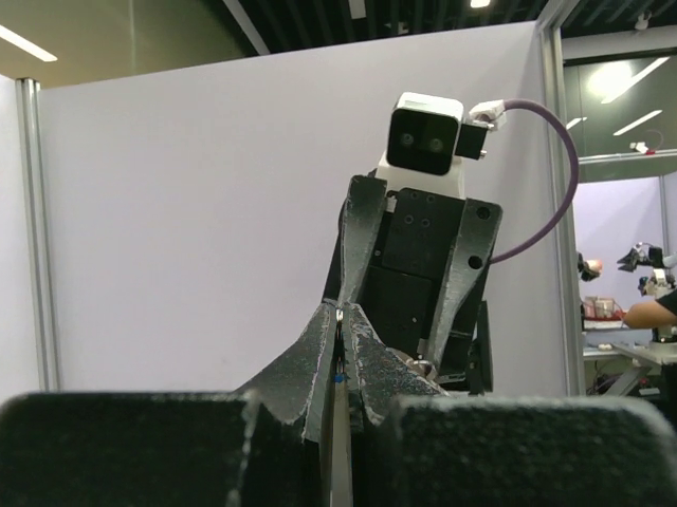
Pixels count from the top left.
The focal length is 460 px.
**What's the difference between how far the surface at (182, 274) is and how far the surface at (303, 467) is from the camera? Use cm. Number only.**
82.3

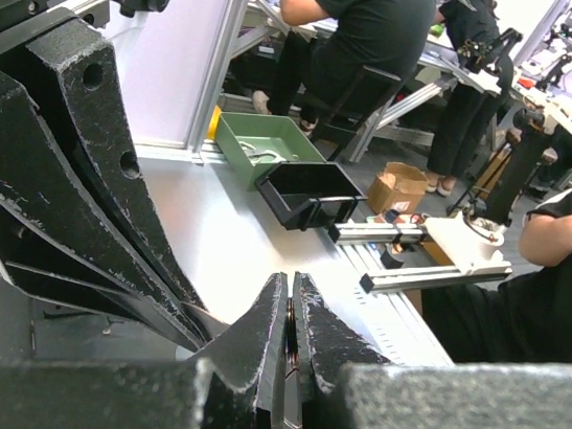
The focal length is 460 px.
**What's the difference between how far the surface at (52, 26) is and how far the surface at (454, 423) is from the camera? Use cm. Number only.**
9.9

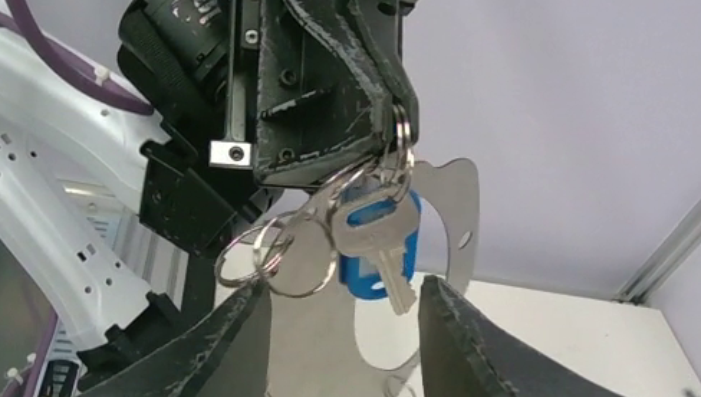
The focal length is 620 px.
**What's the difference between how far the surface at (112, 225) is and how far the surface at (333, 111) is from the camera? Use cm. Number only.**
56.4

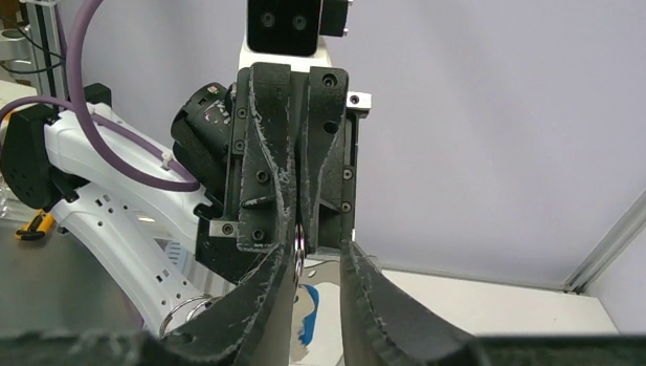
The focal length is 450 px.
**What's the difference between how far the surface at (359, 67) is and how far the surface at (48, 109) is from the camera? Use cm. Number only.**
28.2

